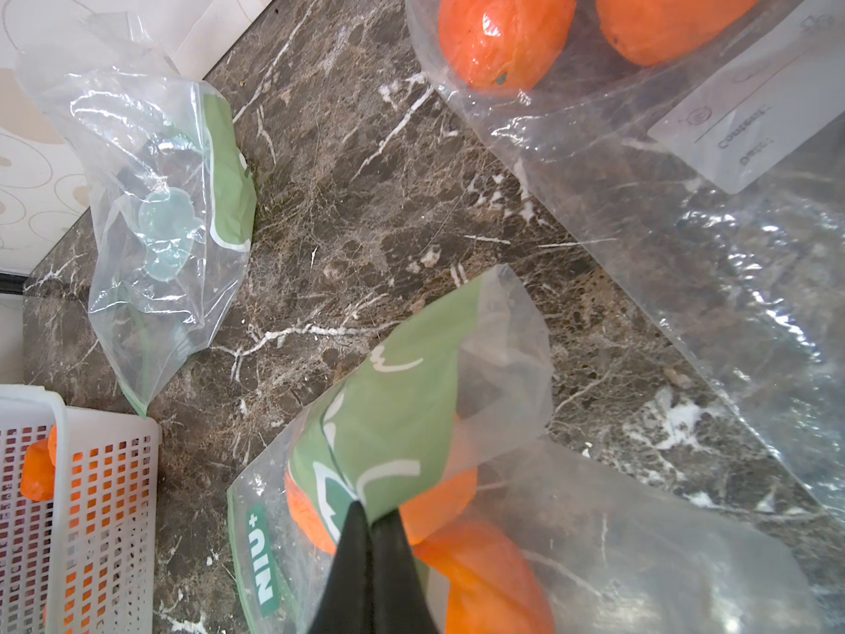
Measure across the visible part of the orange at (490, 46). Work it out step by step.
True span ≈ 6.5 cm
Edge pixels: (440, 46), (563, 46)
Span in the image = 563 − 440 = 123 px
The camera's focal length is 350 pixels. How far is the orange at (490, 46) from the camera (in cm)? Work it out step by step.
Depth = focal length × true span / span in the image = 350 × 6.5 / 123 = 18.5 cm
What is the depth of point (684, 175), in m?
0.18
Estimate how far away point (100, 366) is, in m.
0.50
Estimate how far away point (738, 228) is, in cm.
16.8
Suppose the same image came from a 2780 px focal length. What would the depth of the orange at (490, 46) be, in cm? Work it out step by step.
Depth = focal length × true span / span in the image = 2780 × 6.5 / 123 = 146.9 cm
